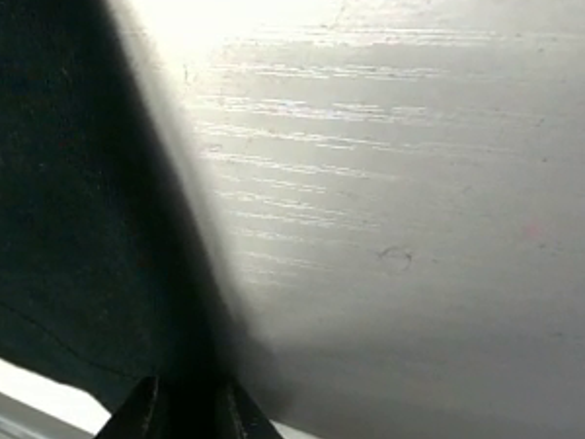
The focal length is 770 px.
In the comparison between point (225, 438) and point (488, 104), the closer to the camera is point (488, 104).
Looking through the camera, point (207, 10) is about 0.08 m away.
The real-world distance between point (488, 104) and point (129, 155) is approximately 0.05 m.
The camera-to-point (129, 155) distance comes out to 0.11 m.
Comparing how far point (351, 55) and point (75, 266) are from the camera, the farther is point (75, 266).
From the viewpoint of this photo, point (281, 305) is 0.11 m away.
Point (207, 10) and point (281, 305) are 0.05 m apart.
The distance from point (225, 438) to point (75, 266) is 0.04 m.
